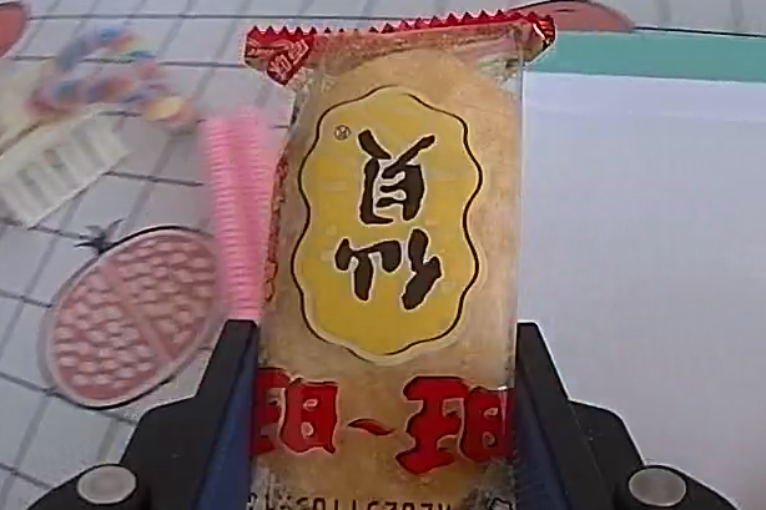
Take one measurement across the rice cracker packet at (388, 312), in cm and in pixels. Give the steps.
Actual size ≈ 3.7 cm
Endpoints: (263, 308), (514, 316)
Size in the image = √((514 - 263)² + (316 - 308)²) = 251 px
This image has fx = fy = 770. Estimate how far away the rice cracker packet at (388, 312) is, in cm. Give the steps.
Depth = focal length × actual size / size in the image = 770 × 3.7 / 251 = 11.4 cm
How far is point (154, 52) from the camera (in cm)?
32.5
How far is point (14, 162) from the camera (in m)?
0.255
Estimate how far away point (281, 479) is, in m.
0.103
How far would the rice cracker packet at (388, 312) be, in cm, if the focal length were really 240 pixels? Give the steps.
Depth = focal length × actual size / size in the image = 240 × 3.7 / 251 = 3.5 cm
